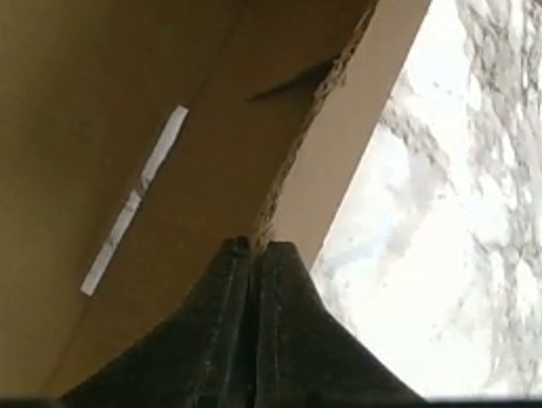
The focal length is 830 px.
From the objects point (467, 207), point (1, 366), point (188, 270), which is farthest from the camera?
point (467, 207)

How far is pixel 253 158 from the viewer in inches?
7.94

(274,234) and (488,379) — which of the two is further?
(488,379)

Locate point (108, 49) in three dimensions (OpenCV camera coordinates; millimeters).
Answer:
(-48, -45, 240)

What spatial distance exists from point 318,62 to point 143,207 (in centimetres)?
7.7

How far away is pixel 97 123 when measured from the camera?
9.48 inches

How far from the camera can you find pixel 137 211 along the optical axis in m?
0.247

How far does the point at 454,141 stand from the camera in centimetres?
31.6

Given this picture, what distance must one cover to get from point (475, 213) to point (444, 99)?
4.9 cm

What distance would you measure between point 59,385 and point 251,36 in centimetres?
11.3

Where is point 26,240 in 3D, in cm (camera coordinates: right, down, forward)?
(-6.9, 1.0, 23.4)

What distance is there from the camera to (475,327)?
0.336 metres

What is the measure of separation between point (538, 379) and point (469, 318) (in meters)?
0.056

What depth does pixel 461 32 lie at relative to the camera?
310mm

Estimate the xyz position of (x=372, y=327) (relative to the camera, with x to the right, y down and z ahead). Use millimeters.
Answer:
(38, 45, 307)

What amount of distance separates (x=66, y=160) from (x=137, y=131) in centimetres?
2.3

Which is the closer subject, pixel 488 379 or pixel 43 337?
pixel 43 337

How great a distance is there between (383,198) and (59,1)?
13.4 centimetres

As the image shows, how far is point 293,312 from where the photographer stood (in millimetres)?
106

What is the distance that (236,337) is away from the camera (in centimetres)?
10.1

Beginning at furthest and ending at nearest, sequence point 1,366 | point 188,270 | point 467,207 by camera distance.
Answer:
1. point 467,207
2. point 1,366
3. point 188,270

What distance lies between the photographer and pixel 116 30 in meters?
0.241
